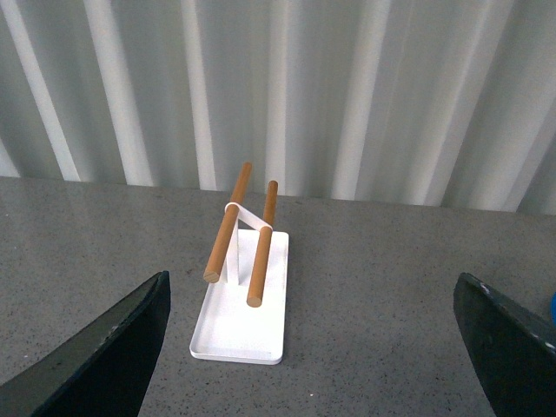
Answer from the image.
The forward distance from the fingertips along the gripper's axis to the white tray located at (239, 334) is 21.0 centimetres.
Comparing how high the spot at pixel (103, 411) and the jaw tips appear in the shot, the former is lower.
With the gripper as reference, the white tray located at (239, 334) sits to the left.
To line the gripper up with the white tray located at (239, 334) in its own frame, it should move 5.5 centimetres to the left and 26.4 centimetres down.
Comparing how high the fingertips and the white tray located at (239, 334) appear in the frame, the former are higher.
